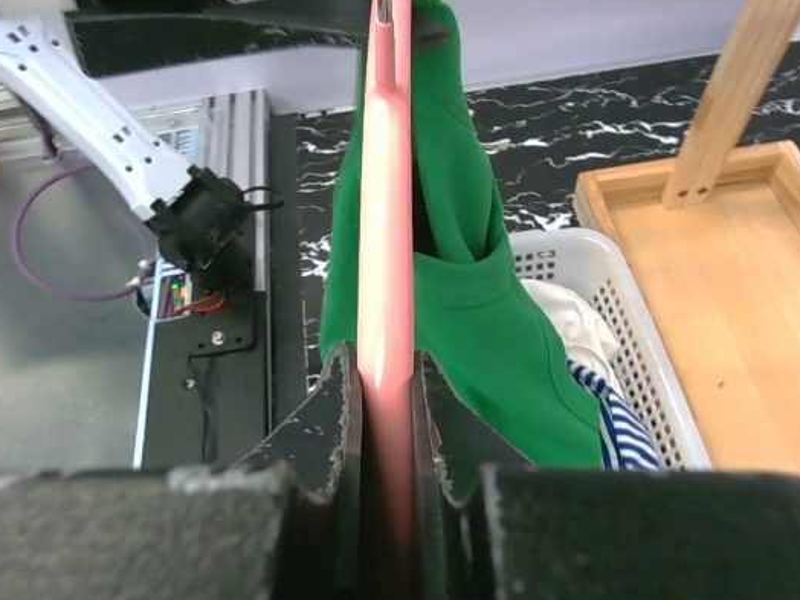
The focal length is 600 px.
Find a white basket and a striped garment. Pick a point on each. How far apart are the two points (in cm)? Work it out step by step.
White basket: pixel (579, 260), depth ≈ 54.6 cm
Striped garment: pixel (626, 440), depth ≈ 41.3 cm
Gap across the image ≈ 13.0 cm
Depth gap = 54.6 − 41.3 = 13.3 cm
Total distance = √(gap across the image² + depth gap²) = √(13.0² + 13.3²) = 18.6 cm
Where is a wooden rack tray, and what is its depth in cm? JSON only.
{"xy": [762, 283], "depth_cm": 60.3}
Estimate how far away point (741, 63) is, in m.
0.503
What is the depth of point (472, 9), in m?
0.780
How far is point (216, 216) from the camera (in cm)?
55.7
